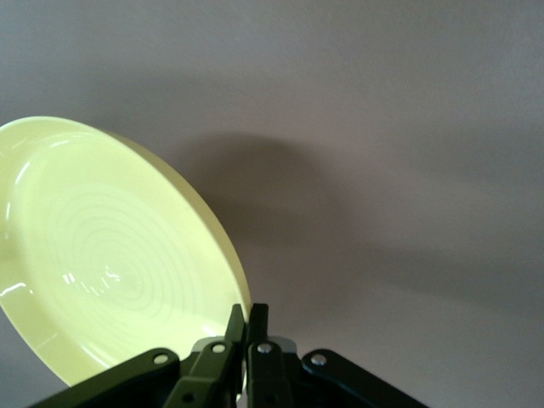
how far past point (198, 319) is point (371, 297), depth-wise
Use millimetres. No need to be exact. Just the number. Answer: 94
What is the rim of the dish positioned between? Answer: The black gripper's fingers.
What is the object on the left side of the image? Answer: A pale yellow plate.
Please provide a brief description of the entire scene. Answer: A black robotic gripper at the bottom of the image is holding a pale yellow plate by its rim. The plate extends beyond the left edge of the view. The background is a plain grey surface with soft shadows on it.
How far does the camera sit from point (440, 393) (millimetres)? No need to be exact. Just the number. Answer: 293
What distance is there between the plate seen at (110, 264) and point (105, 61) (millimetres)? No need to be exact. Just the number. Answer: 164
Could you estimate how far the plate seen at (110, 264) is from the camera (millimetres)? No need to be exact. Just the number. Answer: 190
